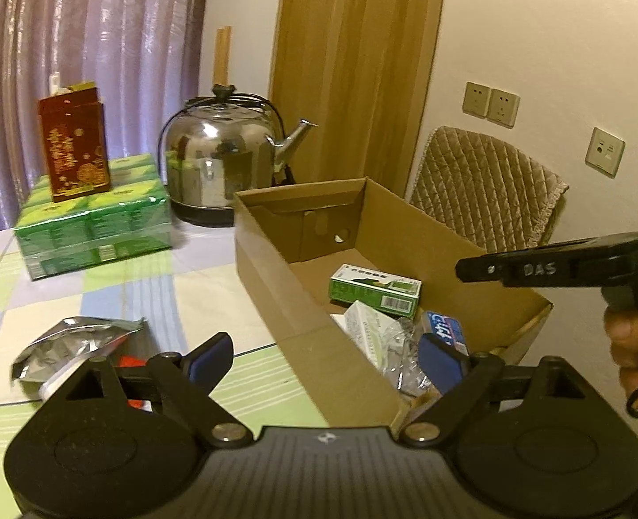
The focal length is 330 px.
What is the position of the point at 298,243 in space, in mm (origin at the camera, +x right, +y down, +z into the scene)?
(-31, -24, 494)

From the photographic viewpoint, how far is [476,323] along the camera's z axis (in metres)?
0.366

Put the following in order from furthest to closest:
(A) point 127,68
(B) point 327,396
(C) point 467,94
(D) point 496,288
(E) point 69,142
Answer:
(A) point 127,68 → (C) point 467,94 → (E) point 69,142 → (D) point 496,288 → (B) point 327,396

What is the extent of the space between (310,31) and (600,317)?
94.4cm

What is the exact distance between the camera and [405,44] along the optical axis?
74.1 cm

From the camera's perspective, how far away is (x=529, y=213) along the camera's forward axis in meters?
0.631

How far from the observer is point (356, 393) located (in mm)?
224

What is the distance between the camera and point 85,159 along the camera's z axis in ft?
1.288

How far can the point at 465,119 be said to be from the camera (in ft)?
2.597

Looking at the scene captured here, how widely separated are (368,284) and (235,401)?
215mm

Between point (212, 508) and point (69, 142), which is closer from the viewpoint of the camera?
point (212, 508)

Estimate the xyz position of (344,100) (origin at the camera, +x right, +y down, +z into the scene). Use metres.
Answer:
(0.061, -0.395, 0.754)

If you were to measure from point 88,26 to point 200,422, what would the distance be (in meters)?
1.551

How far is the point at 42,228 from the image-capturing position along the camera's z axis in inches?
13.93

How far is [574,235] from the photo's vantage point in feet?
1.966

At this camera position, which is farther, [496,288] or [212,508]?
[496,288]

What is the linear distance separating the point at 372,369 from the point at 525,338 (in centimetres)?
15.9

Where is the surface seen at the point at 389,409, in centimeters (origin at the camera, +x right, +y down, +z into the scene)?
(4.4, 9.5, 19.1)

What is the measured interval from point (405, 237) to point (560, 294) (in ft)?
1.749

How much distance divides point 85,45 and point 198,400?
5.033 feet

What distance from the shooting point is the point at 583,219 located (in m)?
0.569

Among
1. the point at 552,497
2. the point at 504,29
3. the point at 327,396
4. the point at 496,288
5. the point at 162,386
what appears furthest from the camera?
the point at 504,29
